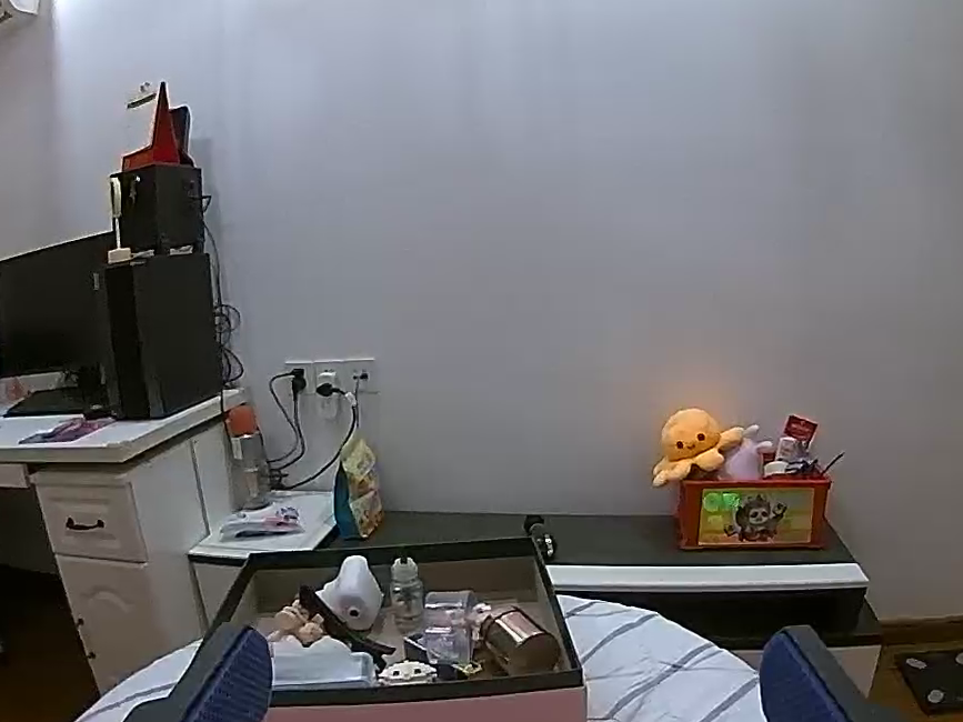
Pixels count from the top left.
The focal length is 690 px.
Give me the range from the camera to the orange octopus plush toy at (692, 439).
about 1424 millimeters

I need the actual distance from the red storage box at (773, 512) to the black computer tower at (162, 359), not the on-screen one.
about 1406 millimeters

